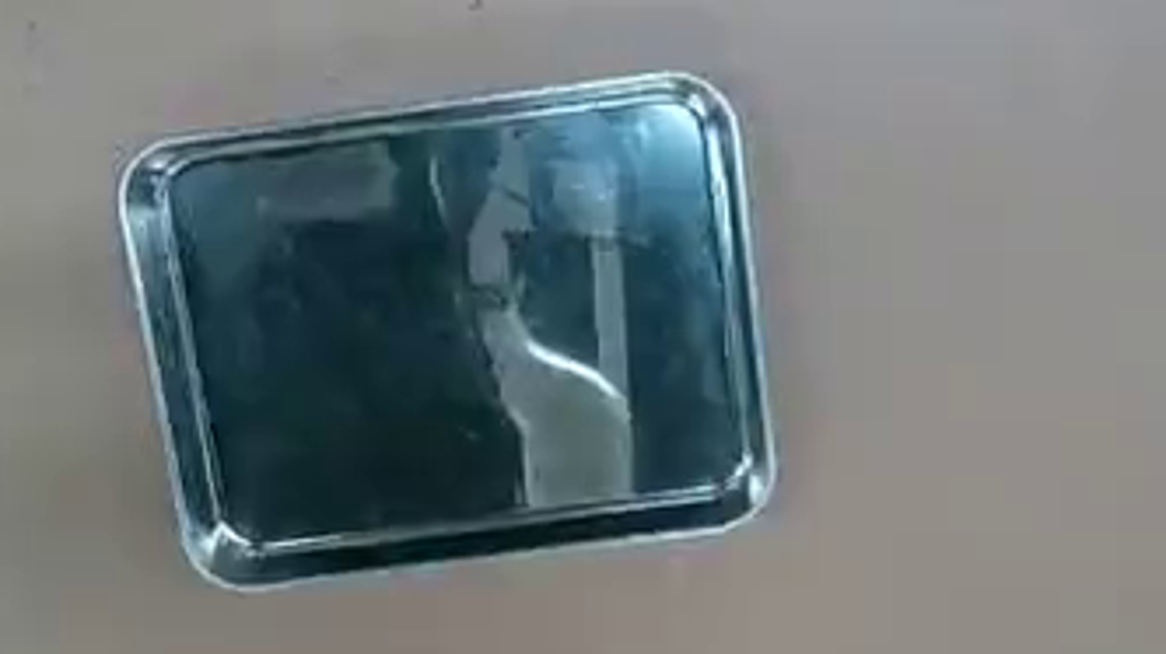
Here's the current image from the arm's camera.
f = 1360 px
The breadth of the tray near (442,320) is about 0.266m.
